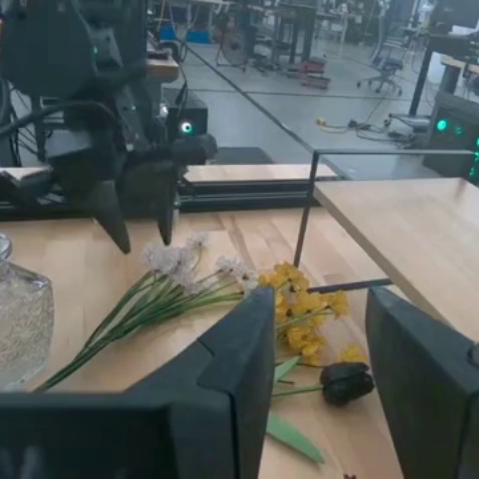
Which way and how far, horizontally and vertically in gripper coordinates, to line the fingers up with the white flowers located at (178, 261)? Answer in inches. left by 5.1 in / down by 5.7 in
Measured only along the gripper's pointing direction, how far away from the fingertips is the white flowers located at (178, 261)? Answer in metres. 0.361 m
